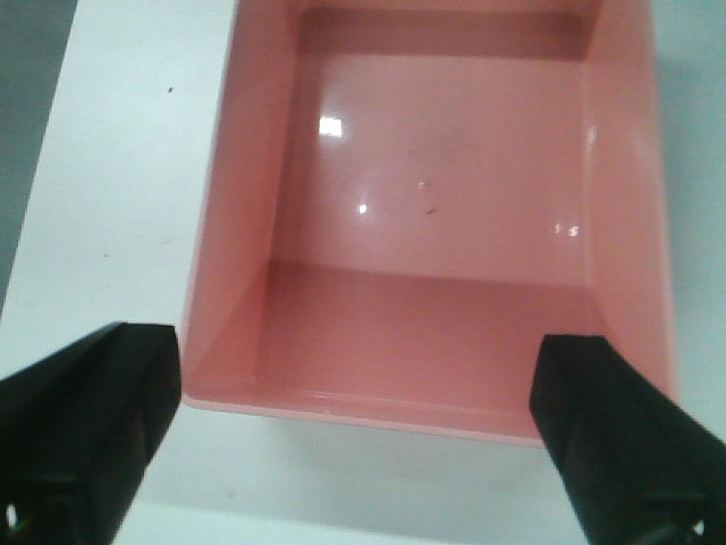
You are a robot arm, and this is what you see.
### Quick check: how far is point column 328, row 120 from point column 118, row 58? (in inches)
~6.6in

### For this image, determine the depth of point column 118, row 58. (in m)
Its depth is about 0.423m.

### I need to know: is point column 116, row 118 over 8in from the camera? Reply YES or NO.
YES.

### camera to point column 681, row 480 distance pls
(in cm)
Somewhere near 7.4cm.

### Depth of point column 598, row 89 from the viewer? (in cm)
36.7cm from the camera.

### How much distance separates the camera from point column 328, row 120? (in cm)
The depth is 39.7cm.

